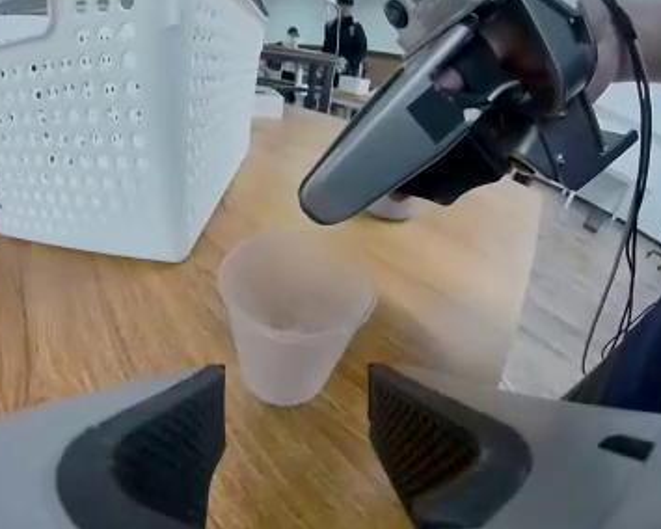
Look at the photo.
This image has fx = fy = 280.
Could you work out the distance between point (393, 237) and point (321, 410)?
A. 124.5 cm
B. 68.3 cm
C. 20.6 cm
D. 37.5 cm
C. 20.6 cm

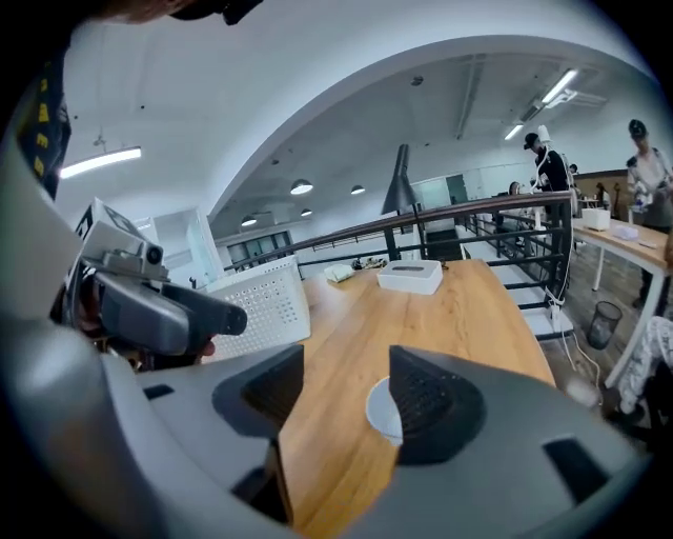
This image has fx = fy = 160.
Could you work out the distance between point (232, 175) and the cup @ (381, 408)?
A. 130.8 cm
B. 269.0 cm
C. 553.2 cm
B. 269.0 cm

